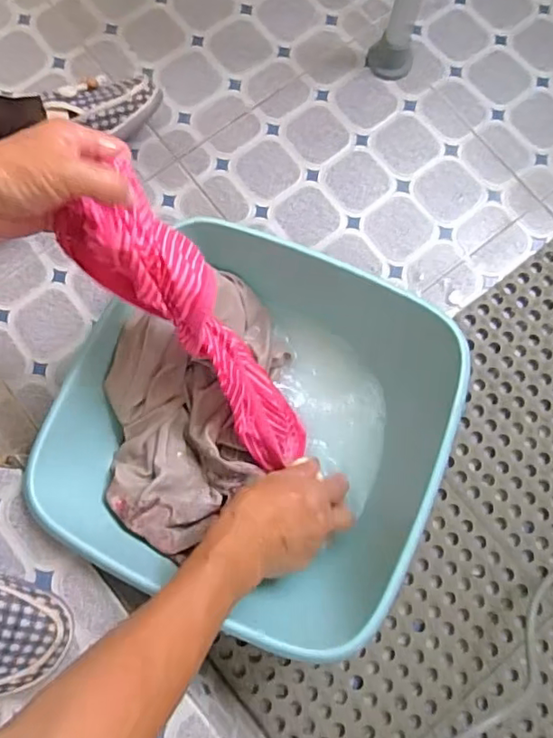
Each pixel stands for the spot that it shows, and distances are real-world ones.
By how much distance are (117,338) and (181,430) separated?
10.5cm

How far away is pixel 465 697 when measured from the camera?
0.557 m

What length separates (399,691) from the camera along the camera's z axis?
0.560 m

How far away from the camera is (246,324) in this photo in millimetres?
576

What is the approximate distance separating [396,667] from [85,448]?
367mm

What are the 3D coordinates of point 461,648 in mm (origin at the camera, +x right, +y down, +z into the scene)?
(182, 275, 570)

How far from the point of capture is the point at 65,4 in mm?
697

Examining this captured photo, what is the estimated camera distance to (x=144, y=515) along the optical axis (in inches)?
20.11

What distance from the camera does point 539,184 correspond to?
682 millimetres

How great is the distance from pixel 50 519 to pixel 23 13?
2.039ft

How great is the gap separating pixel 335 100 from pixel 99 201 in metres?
0.425

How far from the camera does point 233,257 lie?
554 mm

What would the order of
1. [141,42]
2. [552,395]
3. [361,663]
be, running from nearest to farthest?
[361,663] < [552,395] < [141,42]

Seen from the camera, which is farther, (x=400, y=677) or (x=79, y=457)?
(x=400, y=677)

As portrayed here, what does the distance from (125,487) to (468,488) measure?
347 millimetres

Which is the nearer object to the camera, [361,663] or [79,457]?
[79,457]

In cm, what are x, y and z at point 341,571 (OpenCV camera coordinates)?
(6.0, 18.7, 53.3)

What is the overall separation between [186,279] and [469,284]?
366mm

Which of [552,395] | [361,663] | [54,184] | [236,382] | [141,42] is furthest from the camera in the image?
[141,42]

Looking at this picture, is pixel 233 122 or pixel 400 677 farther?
pixel 233 122

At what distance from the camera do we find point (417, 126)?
68.7 cm

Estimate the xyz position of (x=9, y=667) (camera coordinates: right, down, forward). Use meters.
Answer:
(-0.198, 0.220, 0.424)

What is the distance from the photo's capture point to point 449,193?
2.189ft
